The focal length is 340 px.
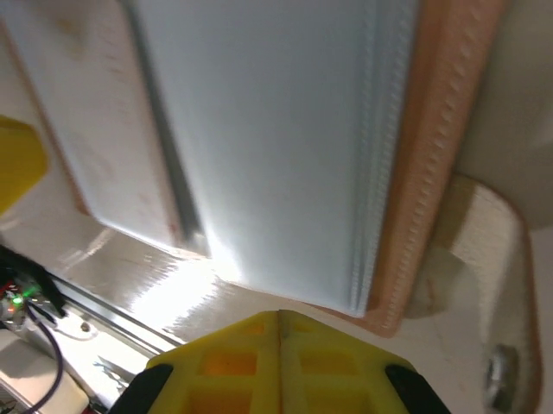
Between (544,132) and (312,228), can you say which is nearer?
(544,132)

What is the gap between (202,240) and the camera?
0.426 feet

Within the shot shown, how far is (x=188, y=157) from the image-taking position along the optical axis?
0.10 meters

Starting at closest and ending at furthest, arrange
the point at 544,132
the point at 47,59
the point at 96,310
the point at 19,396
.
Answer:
the point at 544,132, the point at 47,59, the point at 96,310, the point at 19,396

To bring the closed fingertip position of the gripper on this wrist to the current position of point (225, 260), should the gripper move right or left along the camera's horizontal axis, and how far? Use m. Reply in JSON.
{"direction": "left", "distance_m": 0.020}

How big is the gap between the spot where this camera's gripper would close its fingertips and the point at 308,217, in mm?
32

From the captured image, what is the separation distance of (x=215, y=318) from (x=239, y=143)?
0.12 m

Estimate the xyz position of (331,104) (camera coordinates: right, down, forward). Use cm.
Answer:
(1.3, -2.3, 7.7)

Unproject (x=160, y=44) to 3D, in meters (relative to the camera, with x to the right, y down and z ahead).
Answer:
(-0.029, -0.042, 0.086)

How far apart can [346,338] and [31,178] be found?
11.0cm

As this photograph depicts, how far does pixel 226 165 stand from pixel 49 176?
0.14 meters

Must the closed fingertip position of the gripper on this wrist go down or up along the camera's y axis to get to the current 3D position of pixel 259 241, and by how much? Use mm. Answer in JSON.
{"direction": "up", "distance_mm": 22}

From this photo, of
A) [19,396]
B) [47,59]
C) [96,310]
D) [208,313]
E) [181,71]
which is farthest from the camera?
[19,396]

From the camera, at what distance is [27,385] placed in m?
0.54

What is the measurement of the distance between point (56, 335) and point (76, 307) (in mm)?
155

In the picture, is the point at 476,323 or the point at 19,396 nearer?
the point at 476,323

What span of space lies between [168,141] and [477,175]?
3.32 inches

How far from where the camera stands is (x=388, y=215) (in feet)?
0.29

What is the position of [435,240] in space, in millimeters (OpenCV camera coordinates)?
(42, 9, 87)

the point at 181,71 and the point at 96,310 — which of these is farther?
the point at 96,310

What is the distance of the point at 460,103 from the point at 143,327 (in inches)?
10.12

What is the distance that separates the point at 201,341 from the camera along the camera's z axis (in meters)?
0.07

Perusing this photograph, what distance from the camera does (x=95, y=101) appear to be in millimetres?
112

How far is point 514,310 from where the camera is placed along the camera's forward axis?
8.0 cm

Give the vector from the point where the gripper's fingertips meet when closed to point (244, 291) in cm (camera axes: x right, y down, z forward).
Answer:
(-1.4, 0.3, 5.5)

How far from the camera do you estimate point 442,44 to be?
0.206ft

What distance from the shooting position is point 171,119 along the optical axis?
0.10m
